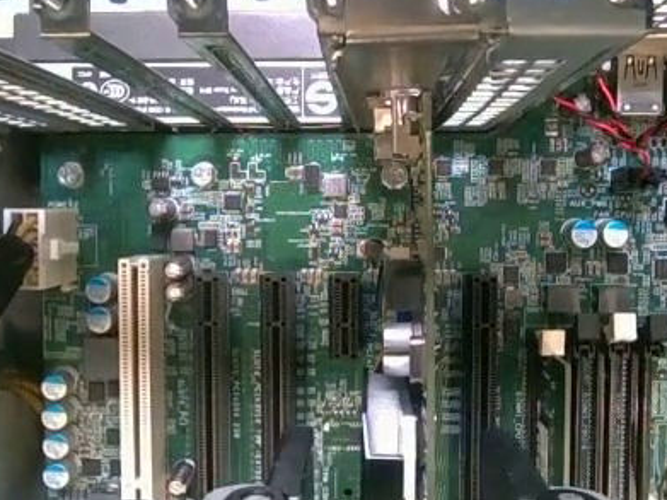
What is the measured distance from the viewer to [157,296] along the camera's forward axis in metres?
0.200

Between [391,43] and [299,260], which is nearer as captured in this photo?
[391,43]

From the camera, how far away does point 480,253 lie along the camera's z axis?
20.3 centimetres

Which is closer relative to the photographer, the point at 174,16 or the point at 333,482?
the point at 174,16

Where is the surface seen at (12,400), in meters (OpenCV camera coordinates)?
(-0.097, 0.045, 0.206)

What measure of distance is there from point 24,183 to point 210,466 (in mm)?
104

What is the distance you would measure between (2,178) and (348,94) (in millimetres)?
116

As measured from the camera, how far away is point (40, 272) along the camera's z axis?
0.187 meters

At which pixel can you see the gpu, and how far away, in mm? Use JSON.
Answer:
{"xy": [388, 492], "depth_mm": 141}

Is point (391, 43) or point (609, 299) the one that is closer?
point (391, 43)

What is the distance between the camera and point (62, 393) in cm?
20.2

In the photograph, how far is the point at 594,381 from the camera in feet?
0.658

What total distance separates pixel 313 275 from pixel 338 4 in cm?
11.8

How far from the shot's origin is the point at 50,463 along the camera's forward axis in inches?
8.09

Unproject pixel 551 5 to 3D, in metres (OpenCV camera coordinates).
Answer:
(0.031, -0.034, 0.094)

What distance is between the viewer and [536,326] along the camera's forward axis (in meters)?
0.203

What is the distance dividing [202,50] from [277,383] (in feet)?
0.393

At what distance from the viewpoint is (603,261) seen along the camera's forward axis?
201mm
